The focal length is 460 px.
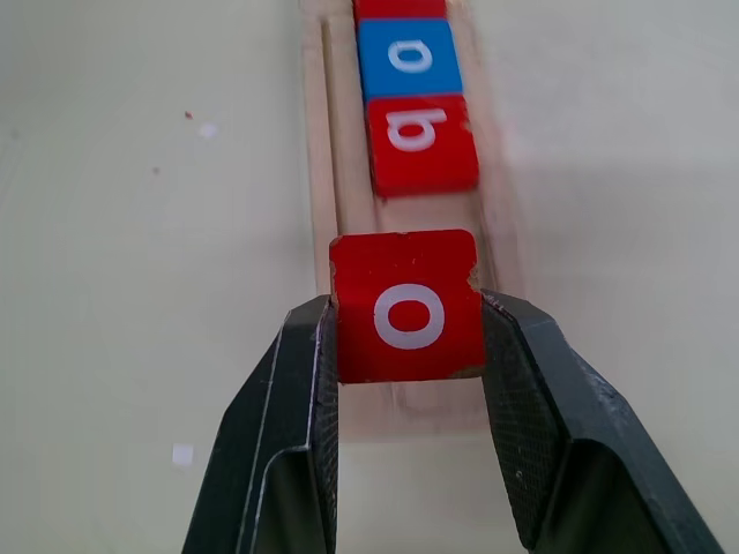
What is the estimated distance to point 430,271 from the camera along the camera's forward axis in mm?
95

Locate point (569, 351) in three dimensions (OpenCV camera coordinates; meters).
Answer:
(0.032, 0.011, 0.069)

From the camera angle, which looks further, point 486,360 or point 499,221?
point 499,221

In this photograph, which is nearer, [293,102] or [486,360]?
[486,360]

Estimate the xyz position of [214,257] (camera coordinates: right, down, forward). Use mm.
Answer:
(-42, -5, 128)

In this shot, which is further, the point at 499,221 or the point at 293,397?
the point at 499,221

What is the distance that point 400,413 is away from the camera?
113 mm

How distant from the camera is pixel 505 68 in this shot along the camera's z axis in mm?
149

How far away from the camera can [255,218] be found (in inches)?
5.21

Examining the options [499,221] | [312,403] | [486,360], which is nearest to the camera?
[312,403]

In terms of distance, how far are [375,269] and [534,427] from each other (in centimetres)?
4.6

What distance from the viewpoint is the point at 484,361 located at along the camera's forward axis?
0.300 feet

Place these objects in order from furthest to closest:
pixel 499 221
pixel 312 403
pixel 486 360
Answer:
pixel 499 221 → pixel 486 360 → pixel 312 403

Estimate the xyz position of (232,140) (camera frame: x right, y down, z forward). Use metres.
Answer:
(-0.040, -0.042, 0.140)

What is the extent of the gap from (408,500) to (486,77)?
12.7cm

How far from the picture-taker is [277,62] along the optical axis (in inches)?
5.87

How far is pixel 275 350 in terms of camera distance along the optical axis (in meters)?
0.074

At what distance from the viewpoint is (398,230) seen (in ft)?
0.428

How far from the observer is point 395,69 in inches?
5.45

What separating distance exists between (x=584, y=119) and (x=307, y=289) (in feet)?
0.338

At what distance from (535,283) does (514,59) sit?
0.078m

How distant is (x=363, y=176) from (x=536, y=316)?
7.3cm
